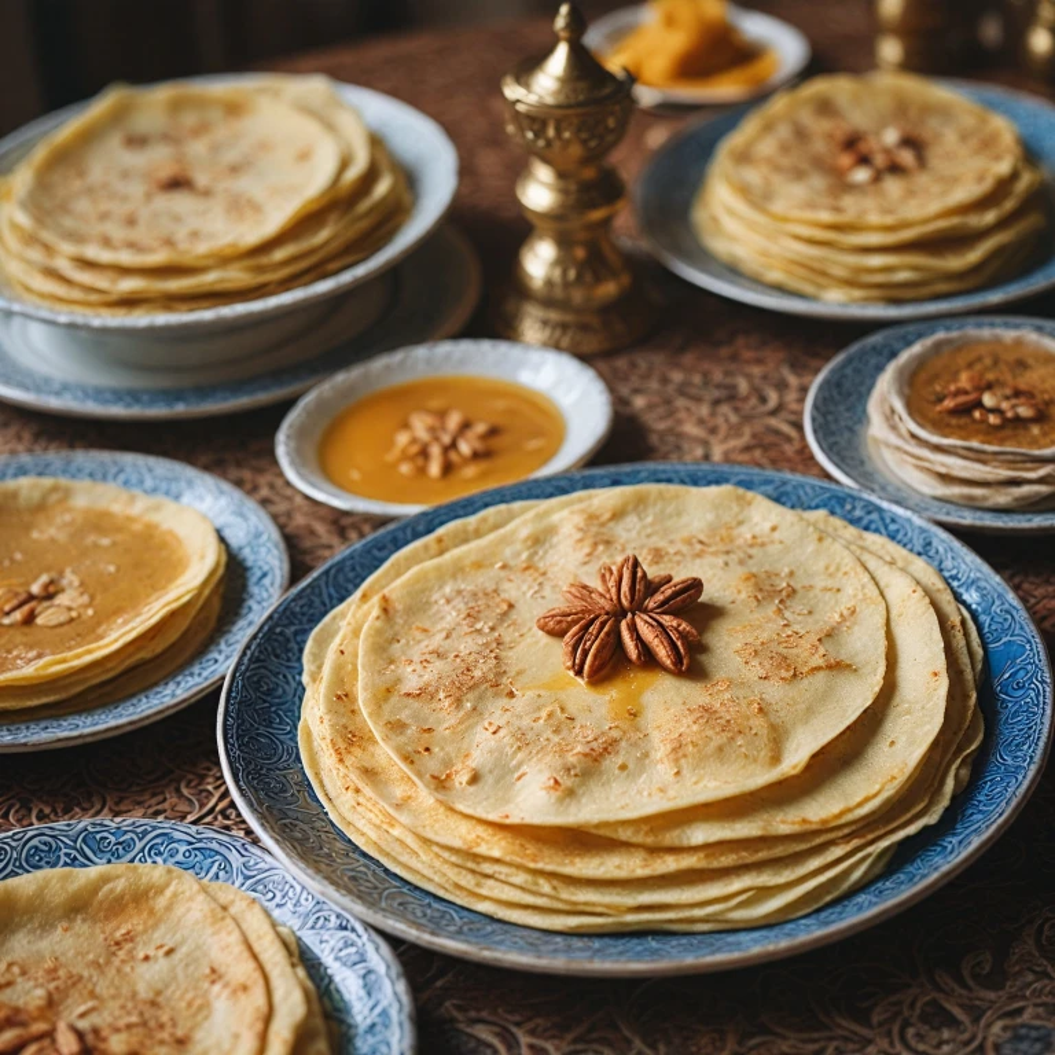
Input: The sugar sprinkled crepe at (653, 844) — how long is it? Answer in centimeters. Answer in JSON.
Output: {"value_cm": 21.8}
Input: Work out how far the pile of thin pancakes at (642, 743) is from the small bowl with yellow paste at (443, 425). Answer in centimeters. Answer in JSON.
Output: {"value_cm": 26.6}
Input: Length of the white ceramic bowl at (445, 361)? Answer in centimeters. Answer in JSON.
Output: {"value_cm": 15.0}
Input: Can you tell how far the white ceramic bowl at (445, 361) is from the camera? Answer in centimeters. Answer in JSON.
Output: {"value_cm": 96.5}
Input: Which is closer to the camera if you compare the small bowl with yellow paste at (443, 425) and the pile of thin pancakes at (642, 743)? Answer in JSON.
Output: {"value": "pile of thin pancakes"}
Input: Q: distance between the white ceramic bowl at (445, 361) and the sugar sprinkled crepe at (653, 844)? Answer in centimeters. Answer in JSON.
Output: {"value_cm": 36.4}
